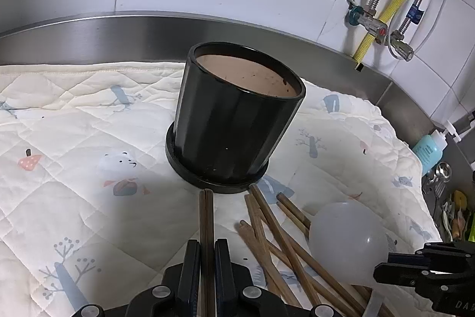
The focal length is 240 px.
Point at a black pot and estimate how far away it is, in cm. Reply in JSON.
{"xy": [239, 98], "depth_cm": 14.9}
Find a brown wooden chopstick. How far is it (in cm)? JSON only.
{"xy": [254, 189], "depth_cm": 23.0}
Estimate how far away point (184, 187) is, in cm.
22.1
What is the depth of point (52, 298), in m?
0.132
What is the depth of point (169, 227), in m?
0.193
